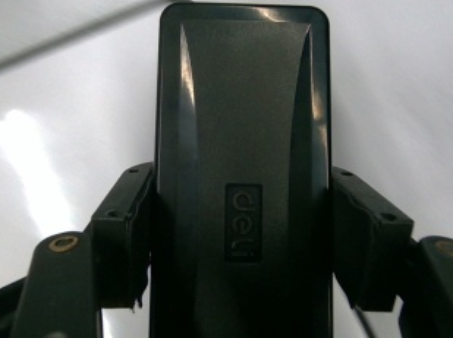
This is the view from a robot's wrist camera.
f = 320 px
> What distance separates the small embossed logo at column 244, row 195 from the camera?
75 mm
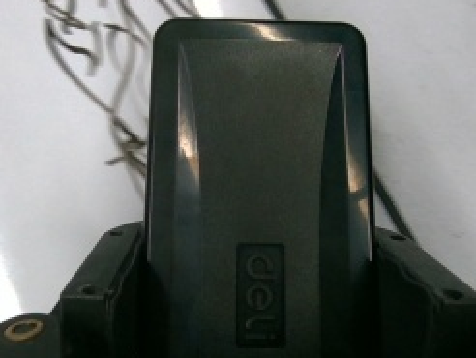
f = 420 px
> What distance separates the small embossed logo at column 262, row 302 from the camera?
74 mm
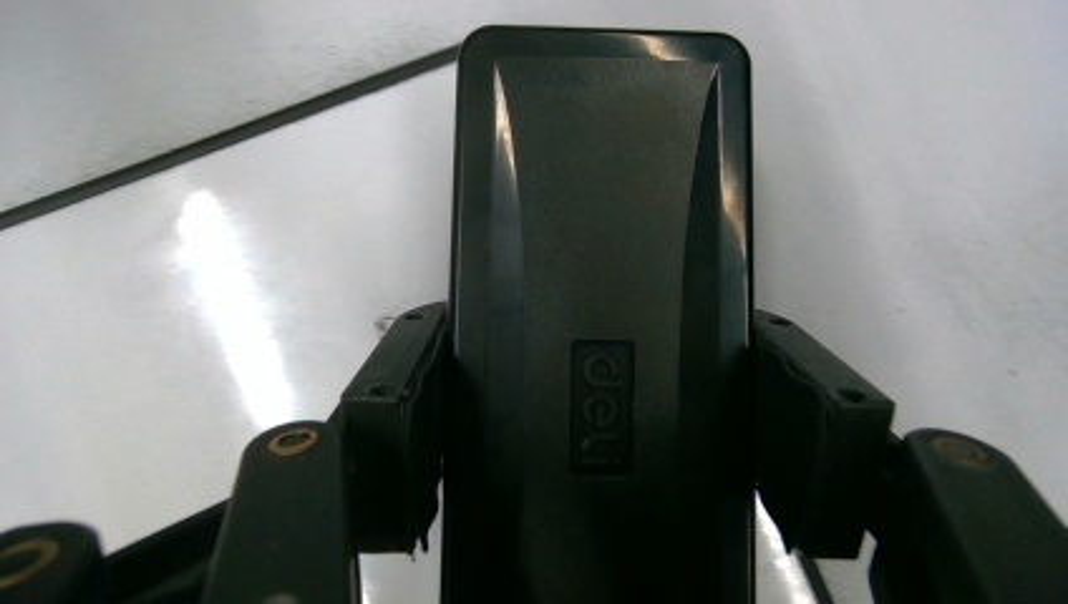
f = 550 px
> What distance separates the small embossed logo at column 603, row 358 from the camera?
75 mm
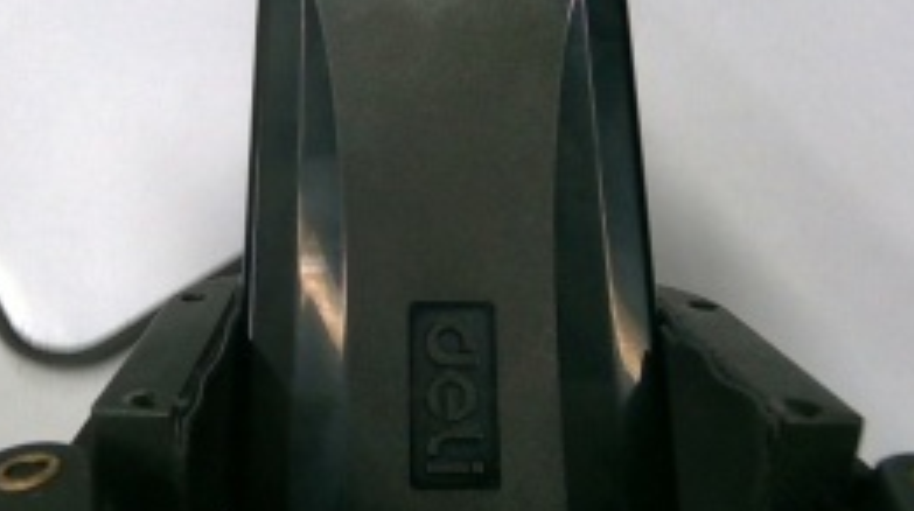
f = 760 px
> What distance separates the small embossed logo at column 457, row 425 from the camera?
75 mm
